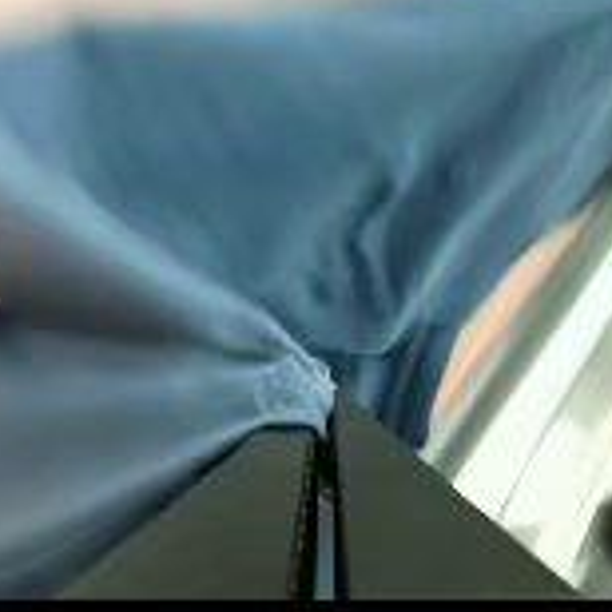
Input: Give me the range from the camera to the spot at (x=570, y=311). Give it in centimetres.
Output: 80.1
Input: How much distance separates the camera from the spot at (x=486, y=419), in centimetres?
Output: 69.5
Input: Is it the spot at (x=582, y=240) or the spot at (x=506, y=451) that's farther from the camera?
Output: spot at (x=582, y=240)
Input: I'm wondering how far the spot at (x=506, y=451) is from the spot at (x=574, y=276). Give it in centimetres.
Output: 21.2
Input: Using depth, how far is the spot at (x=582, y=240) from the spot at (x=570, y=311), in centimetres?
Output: 9.2
